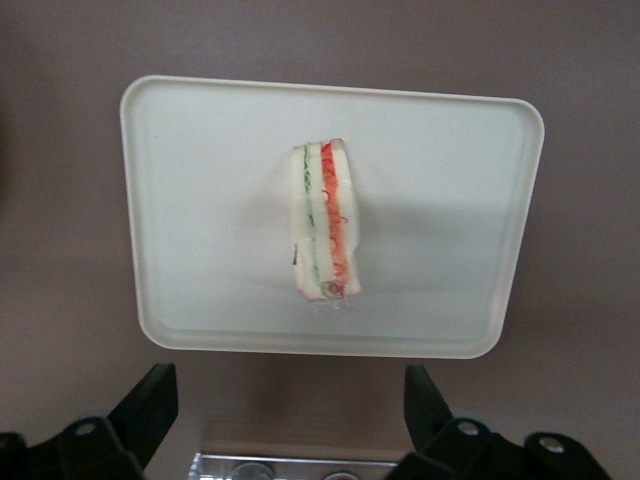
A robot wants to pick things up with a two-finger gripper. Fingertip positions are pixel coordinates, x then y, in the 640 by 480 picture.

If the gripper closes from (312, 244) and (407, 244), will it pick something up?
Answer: No

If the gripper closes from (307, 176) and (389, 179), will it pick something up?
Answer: No

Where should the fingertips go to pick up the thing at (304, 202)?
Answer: [[282, 223], [368, 219]]

